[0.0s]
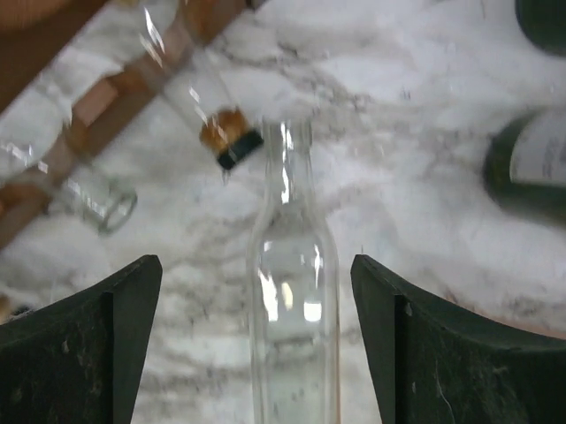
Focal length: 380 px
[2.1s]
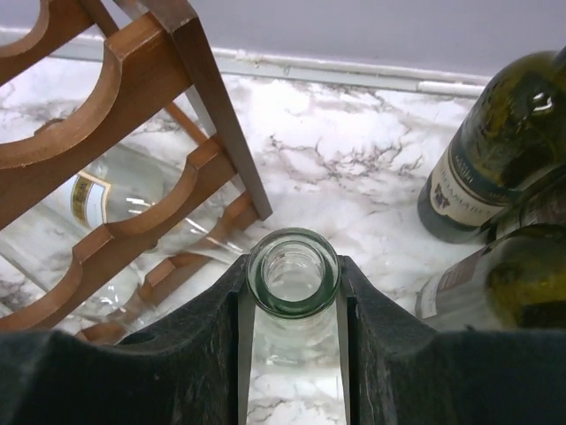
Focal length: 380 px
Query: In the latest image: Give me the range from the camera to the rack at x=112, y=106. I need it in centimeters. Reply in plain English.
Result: That's 17.1 centimetres.
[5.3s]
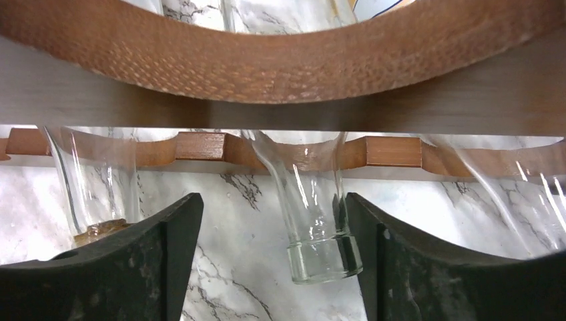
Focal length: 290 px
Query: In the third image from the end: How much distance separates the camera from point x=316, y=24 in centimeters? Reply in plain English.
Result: Depth: 24.5 centimetres.
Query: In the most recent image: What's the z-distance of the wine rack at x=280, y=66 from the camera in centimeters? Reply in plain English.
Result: The depth is 5.3 centimetres.
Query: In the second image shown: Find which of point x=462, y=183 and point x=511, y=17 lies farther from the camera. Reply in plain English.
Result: Point x=511, y=17 lies farther out.
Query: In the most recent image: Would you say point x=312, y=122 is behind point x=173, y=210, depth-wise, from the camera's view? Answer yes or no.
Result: no
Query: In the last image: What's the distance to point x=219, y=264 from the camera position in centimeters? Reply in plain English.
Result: About 17.9 centimetres from the camera.
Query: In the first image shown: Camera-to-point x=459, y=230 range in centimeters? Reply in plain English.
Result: It's about 26.7 centimetres away.
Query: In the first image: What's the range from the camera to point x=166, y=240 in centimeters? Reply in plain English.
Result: That's 26.5 centimetres.
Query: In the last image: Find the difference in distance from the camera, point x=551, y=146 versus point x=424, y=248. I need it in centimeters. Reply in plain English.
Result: 6.1 centimetres more distance.
